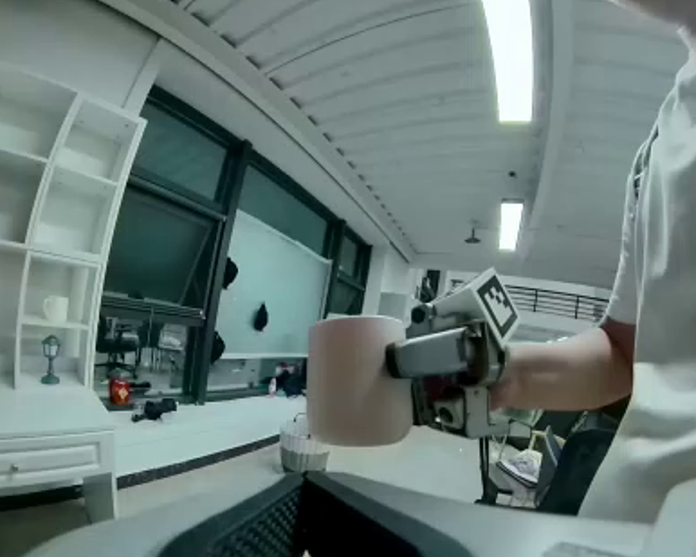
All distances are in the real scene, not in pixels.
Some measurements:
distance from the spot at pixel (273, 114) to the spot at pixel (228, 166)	0.56m.
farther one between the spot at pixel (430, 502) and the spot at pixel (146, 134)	The spot at pixel (146, 134).
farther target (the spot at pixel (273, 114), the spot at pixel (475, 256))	The spot at pixel (475, 256).
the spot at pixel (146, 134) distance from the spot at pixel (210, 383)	2.03m.
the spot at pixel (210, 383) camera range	2.02m.
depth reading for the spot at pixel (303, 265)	3.06m.
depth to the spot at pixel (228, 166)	2.17m.
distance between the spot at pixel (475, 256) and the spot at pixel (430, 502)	4.75m.
